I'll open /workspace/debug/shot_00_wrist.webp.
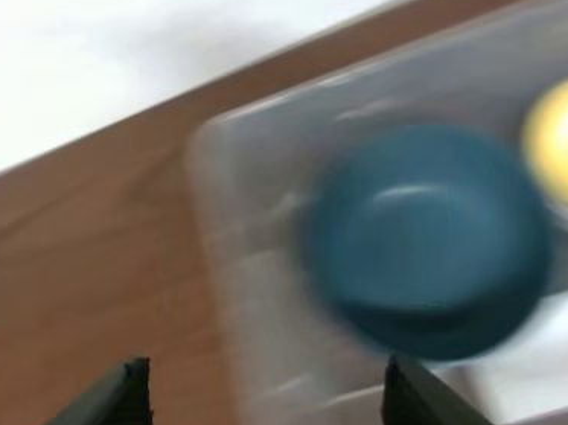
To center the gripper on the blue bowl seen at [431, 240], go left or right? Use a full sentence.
The lateral correction needed for the blue bowl seen at [431, 240] is to the right.
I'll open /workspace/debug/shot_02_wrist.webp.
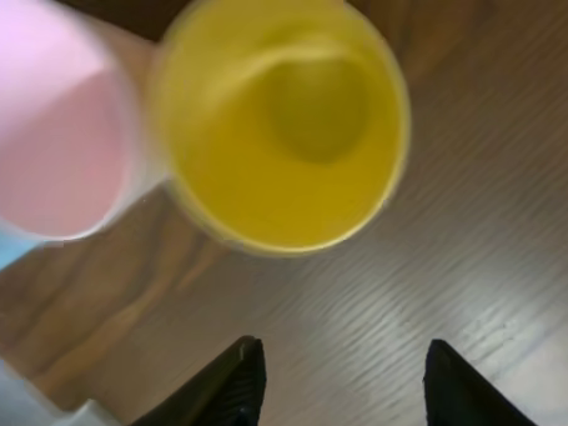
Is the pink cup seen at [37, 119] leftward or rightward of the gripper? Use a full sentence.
Compared with the jaws, the pink cup seen at [37, 119] is off to the left.
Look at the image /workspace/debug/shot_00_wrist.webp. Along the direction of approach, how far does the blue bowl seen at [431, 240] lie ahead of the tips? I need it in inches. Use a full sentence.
For the fingertips to be even with the blue bowl seen at [431, 240], the arm must advance 9.4 inches.
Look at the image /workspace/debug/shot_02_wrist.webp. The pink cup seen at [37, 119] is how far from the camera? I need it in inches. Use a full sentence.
The pink cup seen at [37, 119] has a depth from the camera of 5.0 inches.
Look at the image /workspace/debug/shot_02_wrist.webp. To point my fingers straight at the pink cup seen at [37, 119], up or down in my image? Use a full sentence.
To point straight at the pink cup seen at [37, 119], the robot's hand shifts in its camera picture up.
